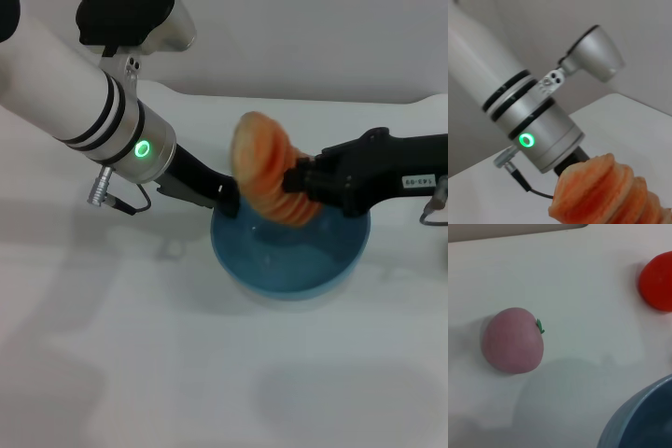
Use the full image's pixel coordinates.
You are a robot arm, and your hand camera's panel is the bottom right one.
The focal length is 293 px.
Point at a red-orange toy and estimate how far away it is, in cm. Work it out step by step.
Position in the image: (661, 281)
Edge pixels: (658, 255), (658, 310)
Apparent size = 310 − 255 = 55 px
Actual size ≈ 7.3 cm
Distance from the camera = focal length × actual size ÷ apparent size = 293 × 7.3 ÷ 55 = 38.9 cm
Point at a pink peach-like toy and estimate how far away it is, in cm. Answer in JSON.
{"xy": [512, 340], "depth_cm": 25.5}
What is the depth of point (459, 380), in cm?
27.2
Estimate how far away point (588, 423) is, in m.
0.300
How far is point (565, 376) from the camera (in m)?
0.313
